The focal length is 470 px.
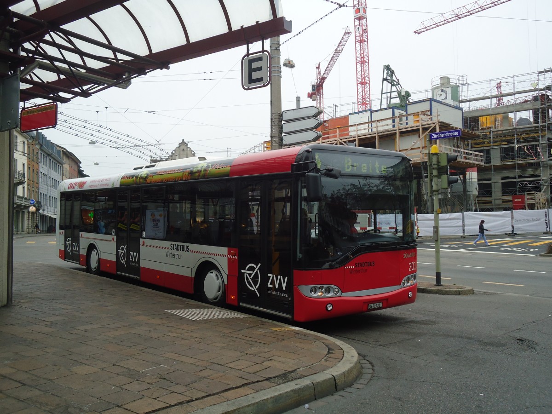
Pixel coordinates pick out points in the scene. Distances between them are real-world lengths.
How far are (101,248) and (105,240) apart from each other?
15.9 inches

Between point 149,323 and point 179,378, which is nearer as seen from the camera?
point 179,378

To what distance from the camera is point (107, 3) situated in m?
6.38

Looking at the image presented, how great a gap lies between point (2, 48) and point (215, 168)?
13.0 ft

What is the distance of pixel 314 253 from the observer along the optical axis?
265 inches

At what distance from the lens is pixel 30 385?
4141 mm

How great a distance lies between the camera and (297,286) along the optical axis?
6770mm

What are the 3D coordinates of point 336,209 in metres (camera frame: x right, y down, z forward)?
(0.90, 0.03, 6.91)

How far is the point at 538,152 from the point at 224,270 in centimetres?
4619

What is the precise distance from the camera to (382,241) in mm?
7371

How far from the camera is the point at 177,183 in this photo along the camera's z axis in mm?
9719

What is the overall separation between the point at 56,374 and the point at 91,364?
14.7 inches

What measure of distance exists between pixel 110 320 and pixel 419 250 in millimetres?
19447

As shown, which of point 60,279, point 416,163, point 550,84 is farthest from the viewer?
point 550,84

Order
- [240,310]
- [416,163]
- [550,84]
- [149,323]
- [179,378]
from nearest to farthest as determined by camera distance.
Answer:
[179,378] → [149,323] → [240,310] → [416,163] → [550,84]

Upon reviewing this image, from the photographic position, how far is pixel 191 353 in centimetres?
528

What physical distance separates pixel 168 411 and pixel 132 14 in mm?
7165

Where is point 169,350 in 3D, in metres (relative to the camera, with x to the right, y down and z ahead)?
(-1.23, 1.65, 5.38)

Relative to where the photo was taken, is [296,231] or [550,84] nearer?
[296,231]

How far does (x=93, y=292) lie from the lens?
953cm

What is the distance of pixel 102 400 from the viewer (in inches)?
151

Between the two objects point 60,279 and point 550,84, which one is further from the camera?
point 550,84

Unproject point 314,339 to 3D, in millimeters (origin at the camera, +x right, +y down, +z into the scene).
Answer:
(503, 1733, 6109)
